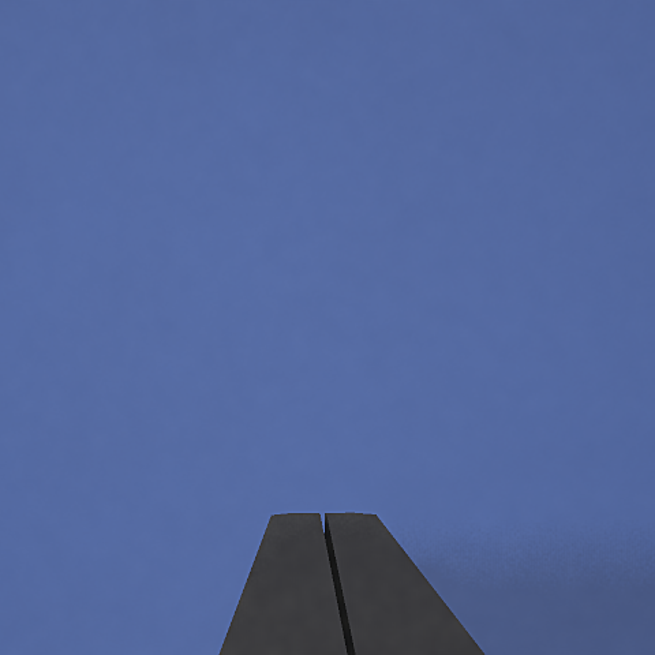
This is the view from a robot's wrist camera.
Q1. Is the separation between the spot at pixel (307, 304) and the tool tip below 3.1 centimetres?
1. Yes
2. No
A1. 2

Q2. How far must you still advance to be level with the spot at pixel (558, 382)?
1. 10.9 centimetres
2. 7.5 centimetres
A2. 2

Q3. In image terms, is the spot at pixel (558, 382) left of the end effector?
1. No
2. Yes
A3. 1

